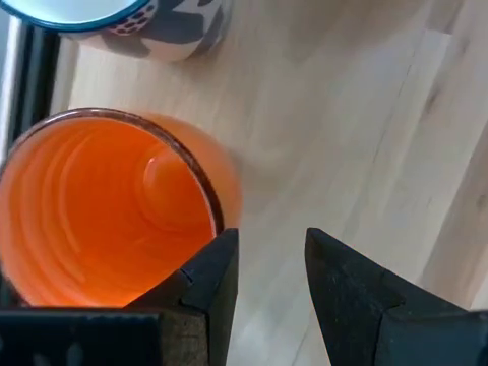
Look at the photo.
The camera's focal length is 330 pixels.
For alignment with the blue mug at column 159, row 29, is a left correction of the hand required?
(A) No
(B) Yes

B

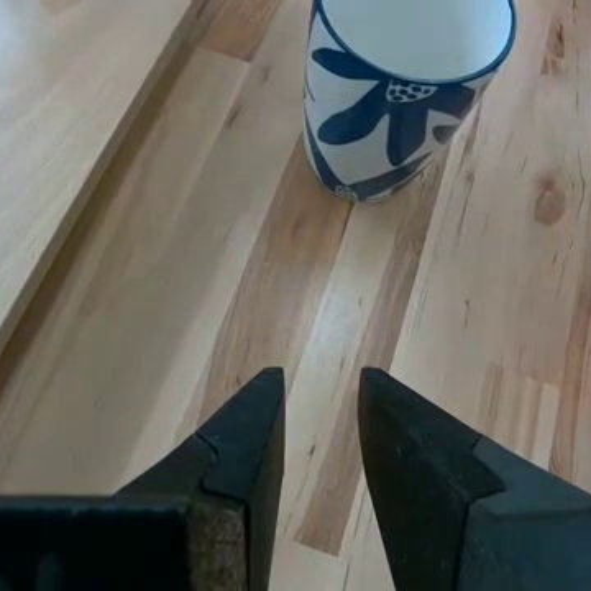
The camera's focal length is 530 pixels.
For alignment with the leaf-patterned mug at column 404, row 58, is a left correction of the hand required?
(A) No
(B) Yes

A

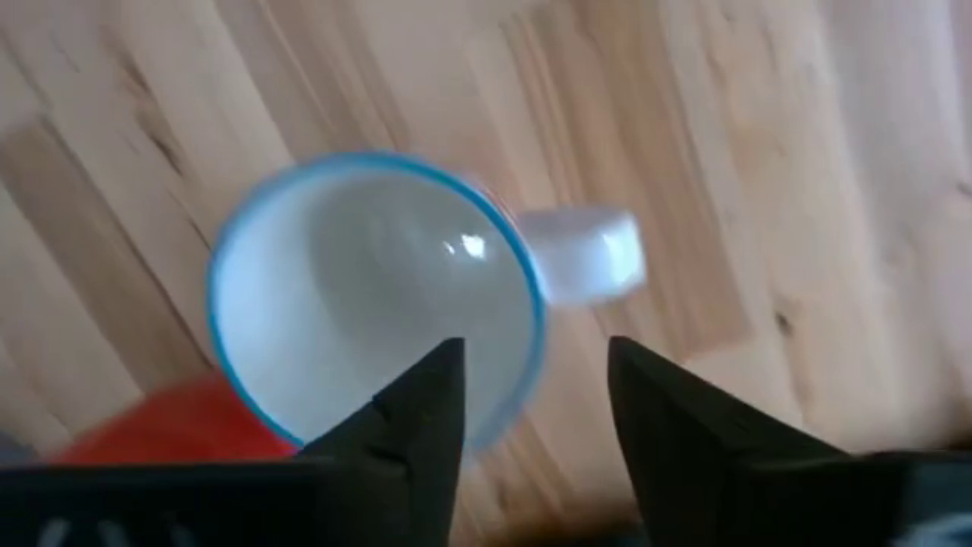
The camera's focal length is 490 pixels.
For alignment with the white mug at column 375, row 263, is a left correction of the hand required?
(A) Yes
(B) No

A

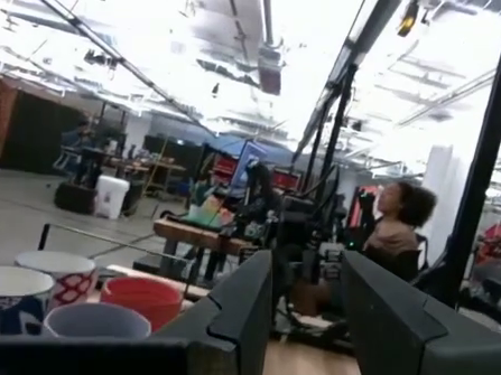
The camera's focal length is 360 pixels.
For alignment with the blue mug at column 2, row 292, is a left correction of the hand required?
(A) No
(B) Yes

B

